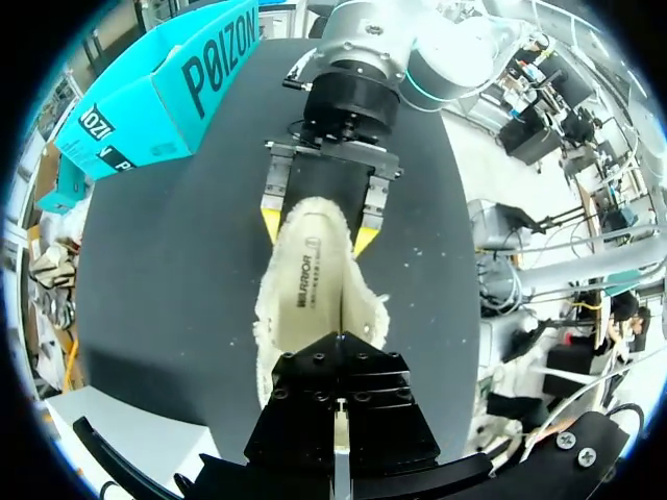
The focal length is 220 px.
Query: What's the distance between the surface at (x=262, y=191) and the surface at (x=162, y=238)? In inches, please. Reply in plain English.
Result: The surface at (x=262, y=191) and the surface at (x=162, y=238) are 5.9 inches apart.
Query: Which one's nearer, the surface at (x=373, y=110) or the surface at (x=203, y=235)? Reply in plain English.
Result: Looking at the surface at (x=373, y=110) and the surface at (x=203, y=235), what sits nearer the lens is the surface at (x=373, y=110).
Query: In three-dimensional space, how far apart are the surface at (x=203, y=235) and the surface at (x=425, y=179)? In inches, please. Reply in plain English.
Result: The distance from the surface at (x=203, y=235) to the surface at (x=425, y=179) is 12.2 inches.
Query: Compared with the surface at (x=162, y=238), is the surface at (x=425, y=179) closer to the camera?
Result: No.
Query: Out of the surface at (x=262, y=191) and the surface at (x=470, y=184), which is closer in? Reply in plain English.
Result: The nearer to the camera, of the surface at (x=262, y=191) and the surface at (x=470, y=184), is the surface at (x=262, y=191).
